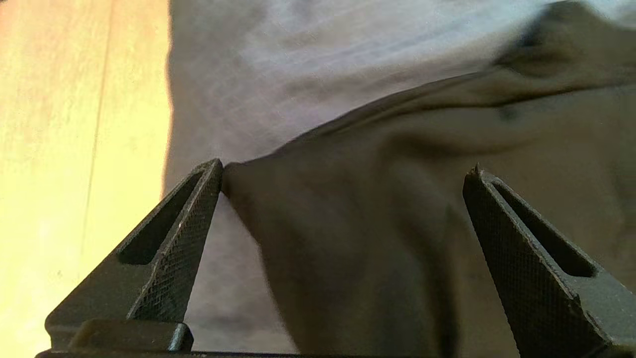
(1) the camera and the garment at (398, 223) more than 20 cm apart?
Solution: no
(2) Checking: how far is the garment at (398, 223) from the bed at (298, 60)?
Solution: Estimated: 8.7 cm.
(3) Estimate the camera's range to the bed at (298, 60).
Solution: I'd say 14.5 cm.
